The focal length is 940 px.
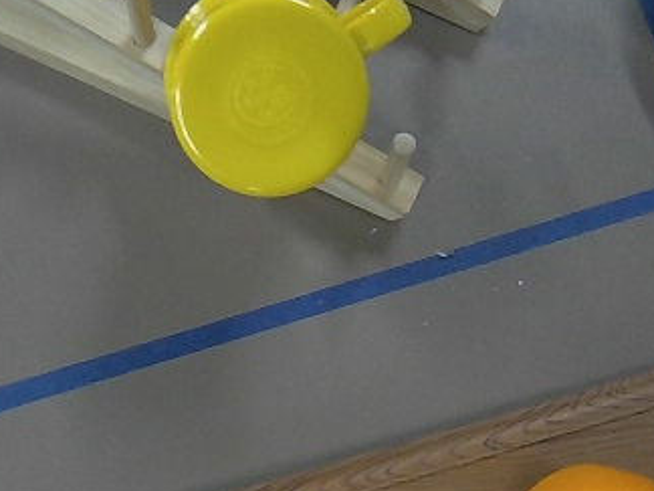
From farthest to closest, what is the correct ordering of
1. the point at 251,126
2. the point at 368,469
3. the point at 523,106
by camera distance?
1. the point at 523,106
2. the point at 368,469
3. the point at 251,126

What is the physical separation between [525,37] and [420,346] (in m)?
0.16

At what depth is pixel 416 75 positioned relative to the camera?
0.43 m

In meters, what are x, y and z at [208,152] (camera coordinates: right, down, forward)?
(-0.039, -0.031, 0.313)

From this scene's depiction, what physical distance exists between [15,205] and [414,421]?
193 mm

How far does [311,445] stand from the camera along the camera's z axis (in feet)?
1.25

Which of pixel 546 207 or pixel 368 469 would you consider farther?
pixel 546 207

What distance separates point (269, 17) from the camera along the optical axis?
12.04 inches

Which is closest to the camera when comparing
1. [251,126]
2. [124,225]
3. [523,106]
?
[251,126]

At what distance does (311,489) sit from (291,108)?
14.9 centimetres

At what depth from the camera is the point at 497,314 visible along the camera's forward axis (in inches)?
15.96

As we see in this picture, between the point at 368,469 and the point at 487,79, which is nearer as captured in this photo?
the point at 368,469

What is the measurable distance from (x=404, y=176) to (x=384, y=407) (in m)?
0.10

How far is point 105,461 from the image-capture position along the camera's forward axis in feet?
1.22

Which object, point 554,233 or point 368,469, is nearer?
point 368,469

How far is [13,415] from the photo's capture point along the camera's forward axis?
373 millimetres

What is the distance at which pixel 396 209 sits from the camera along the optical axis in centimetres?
39.9

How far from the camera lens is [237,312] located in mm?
394

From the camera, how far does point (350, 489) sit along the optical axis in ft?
1.19

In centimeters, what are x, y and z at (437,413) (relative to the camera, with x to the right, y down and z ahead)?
(4.6, 7.0, 39.0)

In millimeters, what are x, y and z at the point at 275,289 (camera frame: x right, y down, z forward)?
(-22, 19, 399)

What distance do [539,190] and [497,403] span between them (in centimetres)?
9.8

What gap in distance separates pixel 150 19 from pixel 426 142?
137mm
